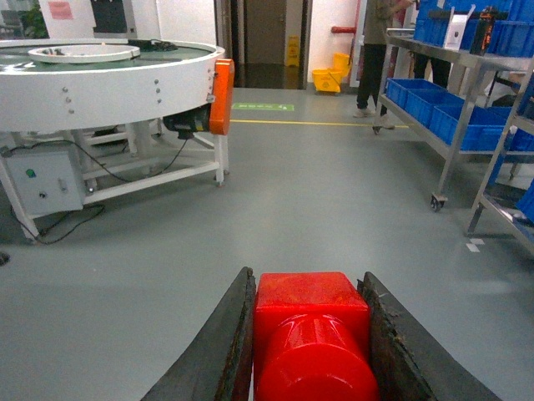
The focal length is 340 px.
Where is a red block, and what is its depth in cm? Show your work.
Position in the image: (312, 317)
Edges: (254, 336), (368, 336)
Apparent span = 368 − 254 = 114 px
True span ≈ 2.9 cm
Depth = focal length × true span ÷ apparent span = 340 × 2.9 ÷ 114 = 8.6 cm
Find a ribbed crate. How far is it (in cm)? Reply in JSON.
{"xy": [485, 129], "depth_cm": 188.5}
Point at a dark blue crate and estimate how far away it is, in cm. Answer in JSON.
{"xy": [421, 100], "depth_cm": 238.9}
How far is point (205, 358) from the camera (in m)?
0.067
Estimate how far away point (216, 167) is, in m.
2.276
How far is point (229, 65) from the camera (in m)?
1.931
